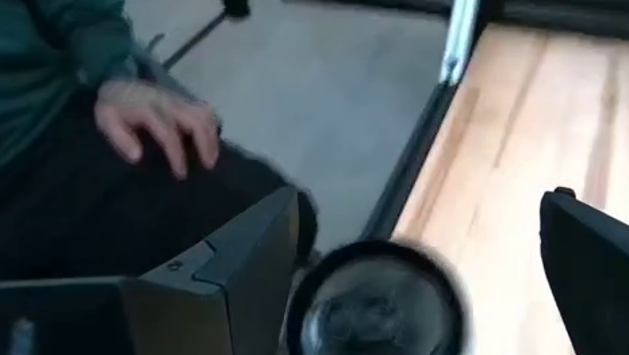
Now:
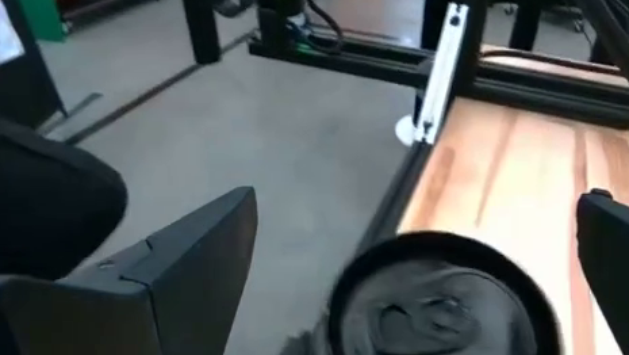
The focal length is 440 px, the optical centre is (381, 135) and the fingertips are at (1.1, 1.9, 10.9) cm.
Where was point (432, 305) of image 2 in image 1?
[369, 306]
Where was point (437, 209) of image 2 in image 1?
[459, 151]
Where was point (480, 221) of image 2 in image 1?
[500, 161]
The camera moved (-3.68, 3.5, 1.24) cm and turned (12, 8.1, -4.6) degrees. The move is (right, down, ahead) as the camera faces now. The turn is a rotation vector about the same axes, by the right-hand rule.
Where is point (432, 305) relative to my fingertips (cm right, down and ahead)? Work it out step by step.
In image 1: (369, 306)
Lens distortion: small
With the camera's turn undone = (369, 306) rotated by (-12, -8.1, 4.6) degrees = (281, 423)
Shift in x = 281 - 432 = -151 px
Pixels from centre = 281 - 381 = -100 px
Depth = (focal length * move right - pixels from centre * move ahead) / shift = (440 * (-3.68) - (-100) * 1.24) / (-151) = (-1619.2 - (-124)) / (-151) = -1495.2 / (-151) = 9.9 cm
Right of the camera = (x - centre x) * depth / focal length = (432 - 381) * 9.9 / 440 = 1.1 cm
Down from the camera = (y - centre y) * depth / focal length = (305 - 135) * 9.9 / 440 = 3.8 cm
From the fingertips = (right, down, depth) - fingertips = (1.1, 3.8, 9.9) - (1.1, 1.9, 10.9) = (0.0, 1.9, -1.0) cm
If I closed now, would that point be between the fingertips? maybe
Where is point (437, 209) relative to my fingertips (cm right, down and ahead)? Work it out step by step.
In image 1: (459, 151)
Lens distortion: small
With the camera's turn undone = (459, 151) rotated by (-12, -8.1, 4.6) degrees = (392, 248)
Shift in x = 392 - 437 = -45 px
Pixels from centre = 392 - 381 = 11 px
Depth = (focal length * move right - pixels from centre * move ahead) / shift = (440 * (-3.68) - 11 * 1.24) / (-45) = (-1619.2 - 13.64) / (-45) = -1632.84 / (-45) = 36.3 cm
Right of the camera = (x - centre x) * depth / focal length = (437 - 381) * 36.3 / 440 = 4.6 cm
Down from the camera = (y - centre y) * depth / focal length = (209 - 135) * 36.3 / 440 = 6.1 cm
From the fingertips = (right, down, depth) - fingertips = (4.6, 6.1, 36.3) - (1.1, 1.9, 10.9) = (3.5, 4.2, 25.4) cm
If I closed now, would that point be between the fingertips? no
